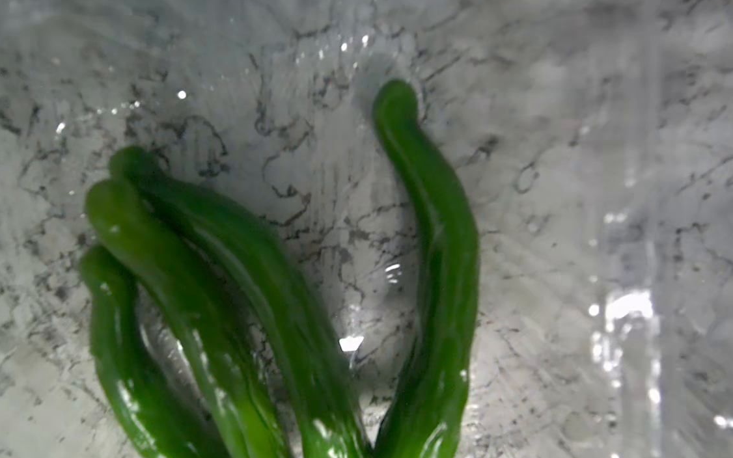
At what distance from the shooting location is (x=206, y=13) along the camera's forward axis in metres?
0.10

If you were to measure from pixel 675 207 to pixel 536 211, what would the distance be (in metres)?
0.04

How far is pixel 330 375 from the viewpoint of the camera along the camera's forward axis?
10.2 centimetres

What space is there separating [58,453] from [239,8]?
0.440ft

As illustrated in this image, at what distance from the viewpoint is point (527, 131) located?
115 millimetres

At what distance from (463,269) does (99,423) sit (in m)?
0.12

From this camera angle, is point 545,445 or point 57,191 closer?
point 57,191

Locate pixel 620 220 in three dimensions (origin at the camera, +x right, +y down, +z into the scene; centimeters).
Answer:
(6.8, -0.2, 12.7)

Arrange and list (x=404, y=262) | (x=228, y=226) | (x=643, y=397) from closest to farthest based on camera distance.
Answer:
(x=228, y=226), (x=404, y=262), (x=643, y=397)

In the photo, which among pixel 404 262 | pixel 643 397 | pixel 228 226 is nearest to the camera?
pixel 228 226

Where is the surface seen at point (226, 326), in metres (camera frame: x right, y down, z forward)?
(-0.033, 0.021, 0.098)

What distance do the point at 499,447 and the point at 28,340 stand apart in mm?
148

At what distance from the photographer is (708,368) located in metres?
0.15

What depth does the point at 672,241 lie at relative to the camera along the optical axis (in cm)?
13.1

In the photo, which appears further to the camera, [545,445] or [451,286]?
[545,445]

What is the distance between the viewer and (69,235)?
0.348 ft

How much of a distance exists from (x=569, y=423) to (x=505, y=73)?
0.11m

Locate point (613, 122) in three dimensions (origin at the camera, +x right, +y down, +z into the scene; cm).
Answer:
(6.1, -2.5, 11.8)

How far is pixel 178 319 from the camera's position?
0.10 meters

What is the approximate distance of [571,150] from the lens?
0.388ft

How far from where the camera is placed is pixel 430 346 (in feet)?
0.36

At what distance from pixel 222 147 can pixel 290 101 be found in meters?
0.02
